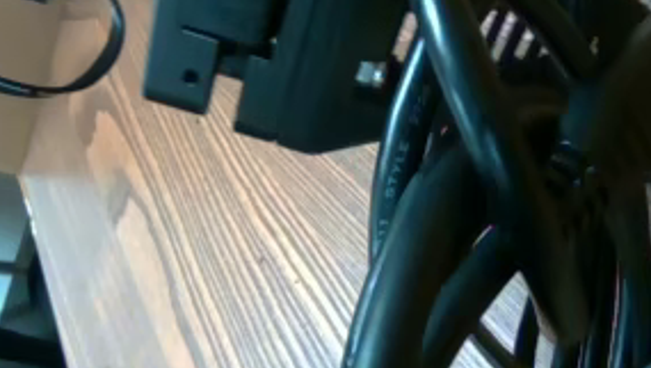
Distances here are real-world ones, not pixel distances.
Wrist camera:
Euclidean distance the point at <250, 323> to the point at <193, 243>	9.0 cm
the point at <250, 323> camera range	37.9 cm
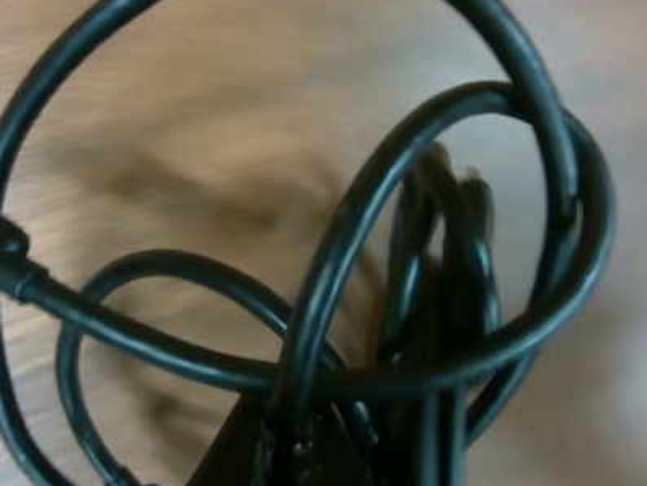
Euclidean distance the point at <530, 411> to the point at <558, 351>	2.7 cm
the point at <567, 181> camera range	9.4 cm
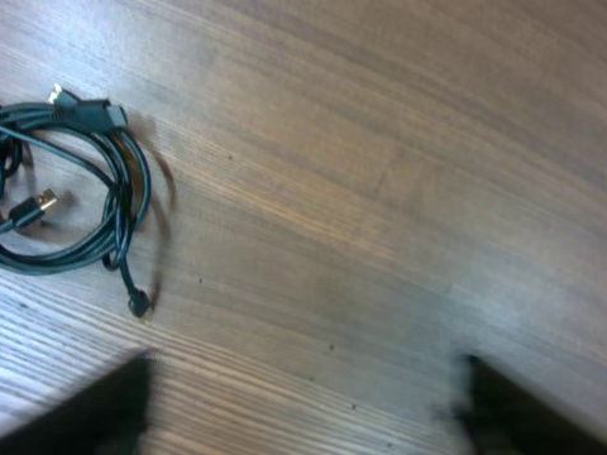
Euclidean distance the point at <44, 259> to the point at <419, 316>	31.1 cm
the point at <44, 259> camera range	31.2 cm
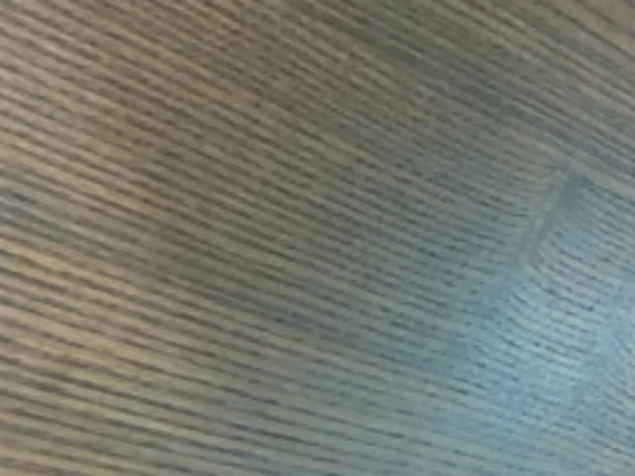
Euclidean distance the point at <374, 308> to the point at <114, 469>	5.7 cm
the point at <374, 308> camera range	15.8 cm
